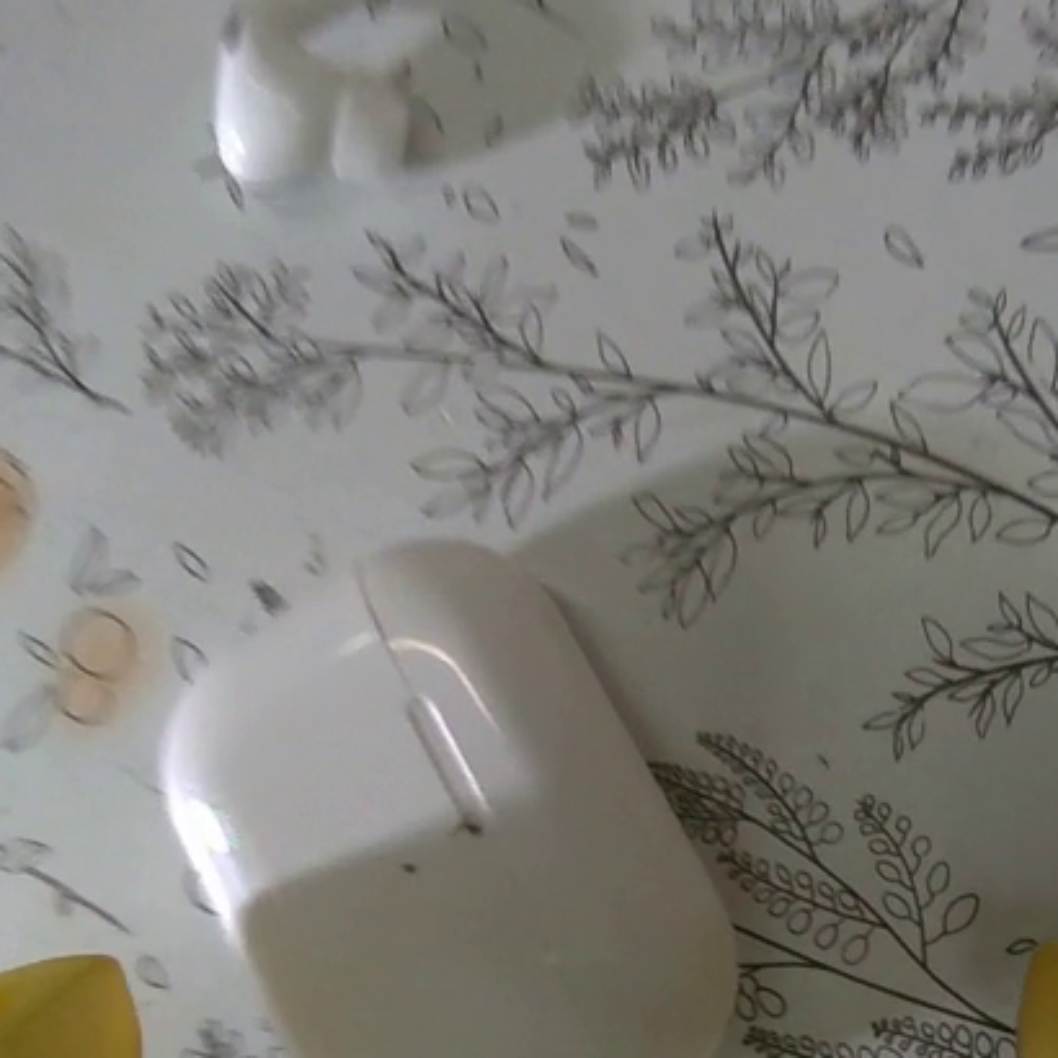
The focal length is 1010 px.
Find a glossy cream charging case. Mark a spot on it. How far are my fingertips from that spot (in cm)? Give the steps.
Where the fingertips would meet: pixel (580, 1002), depth ≈ 9.3 cm
Glossy cream charging case: pixel (452, 876), depth ≈ 9.1 cm
Forward = object depth − fingertip depth = 9.1 − 9.3 = -0.2 cm
Right of the fingertips ≈ -1.2 cm
Down from the fingertips ≈ -1.2 cm
Total distance = √(forward² + right² + down²) = √((-0.2)² + (-1.2)² + (-1.2)²) = 1.7 cm
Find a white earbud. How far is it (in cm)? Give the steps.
Pixel: (298, 114)
Edges: (218, 91), (403, 91)
Size in the image = 403 − 218 = 185 px
Real size ≈ 2.2 cm
Depth = focal length × real size / size in the image = 1010 × 2.2 / 185 = 12.0 cm
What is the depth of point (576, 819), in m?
0.093
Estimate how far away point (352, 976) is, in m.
0.092
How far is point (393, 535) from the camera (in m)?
0.117
